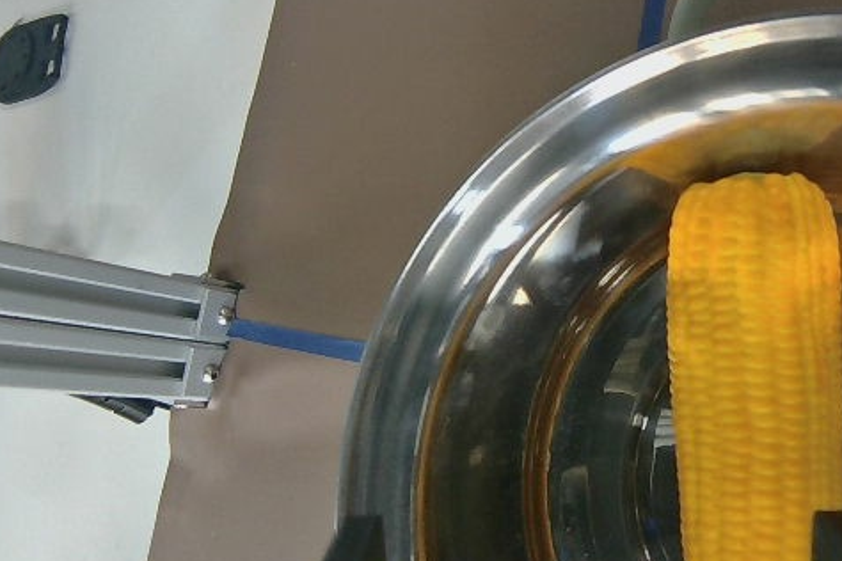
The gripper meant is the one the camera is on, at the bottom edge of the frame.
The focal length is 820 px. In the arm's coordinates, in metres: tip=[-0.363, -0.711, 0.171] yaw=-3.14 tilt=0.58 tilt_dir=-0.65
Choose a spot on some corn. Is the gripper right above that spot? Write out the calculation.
Corn: pixel (755, 308)
Spot straight below the gripper: (688, 515)
Offset right in the image ~ 0.022 m
Offset up in the image ~ 0.052 m
Image right, in the arm's axes = (cos(yaw), sin(yaw)) = (cos(-3.14), sin(-3.14)) = (-1.000, -0.002)
Image up, in the arm's axes = (-sin(yaw), cos(yaw)) = (0.002, -1.000)
Move = offset right * image right + offset up * image up = 0.022 * (-1.000, -0.002) + 0.052 * (0.002, -1.000) = (-0.022, -0.052) m
Target = tip + move = (-0.363, -0.711) + (-0.022, -0.052) = (-0.385, -0.763) m
Distance to move = sqrt((-0.022)**2 + (-0.052)**2) = 0.056 m
Lined up (within 0.02 m)? 0.056 >= 0.02, so no
